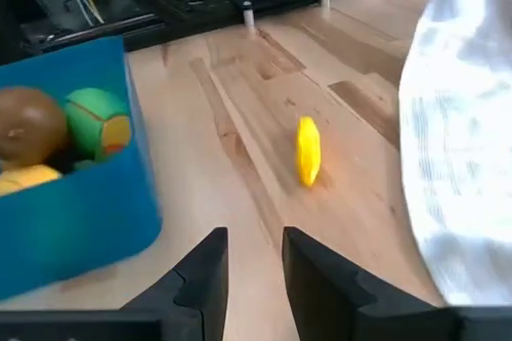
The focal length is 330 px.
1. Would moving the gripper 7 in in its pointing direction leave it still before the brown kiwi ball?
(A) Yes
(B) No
B
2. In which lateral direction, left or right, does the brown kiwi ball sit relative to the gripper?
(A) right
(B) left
B
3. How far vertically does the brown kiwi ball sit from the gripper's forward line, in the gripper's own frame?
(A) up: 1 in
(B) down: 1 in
A
